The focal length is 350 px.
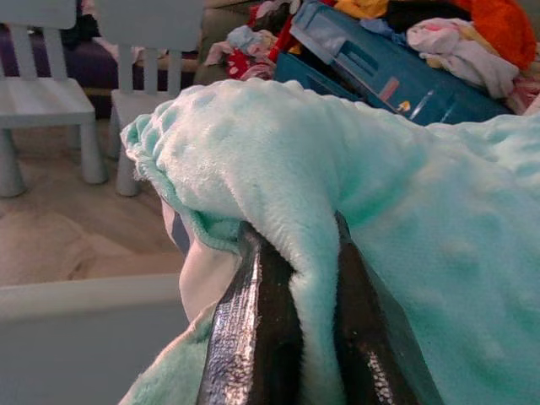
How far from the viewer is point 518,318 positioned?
9.2 centimetres

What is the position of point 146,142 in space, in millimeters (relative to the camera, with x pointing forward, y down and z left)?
(127, -23, 47)

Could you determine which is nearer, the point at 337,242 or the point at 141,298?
the point at 337,242

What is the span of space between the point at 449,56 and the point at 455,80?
0.052 m

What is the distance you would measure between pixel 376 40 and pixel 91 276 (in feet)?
3.108

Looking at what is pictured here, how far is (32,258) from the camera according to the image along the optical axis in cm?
95.6

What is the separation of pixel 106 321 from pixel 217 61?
1198 mm

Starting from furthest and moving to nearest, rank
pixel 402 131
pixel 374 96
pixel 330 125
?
pixel 374 96 > pixel 402 131 > pixel 330 125

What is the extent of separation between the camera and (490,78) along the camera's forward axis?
66.1 centimetres

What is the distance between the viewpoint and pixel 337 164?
0.100 meters

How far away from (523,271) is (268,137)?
8.3 cm

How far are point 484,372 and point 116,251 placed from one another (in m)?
1.101

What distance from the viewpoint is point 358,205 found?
105mm

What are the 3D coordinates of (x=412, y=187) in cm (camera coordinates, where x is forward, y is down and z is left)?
(11.3, -0.6, -4.6)

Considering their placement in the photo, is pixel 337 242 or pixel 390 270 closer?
pixel 337 242

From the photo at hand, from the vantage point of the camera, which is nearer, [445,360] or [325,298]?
[325,298]

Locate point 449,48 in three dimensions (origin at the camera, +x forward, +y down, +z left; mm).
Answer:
(664, -304, -342)

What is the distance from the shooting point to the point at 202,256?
109 millimetres

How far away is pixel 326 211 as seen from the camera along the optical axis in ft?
0.233

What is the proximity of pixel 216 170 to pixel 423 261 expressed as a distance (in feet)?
0.208

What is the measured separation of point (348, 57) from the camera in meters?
0.783

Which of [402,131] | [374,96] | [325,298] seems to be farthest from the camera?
[374,96]

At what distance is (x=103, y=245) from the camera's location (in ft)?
3.446
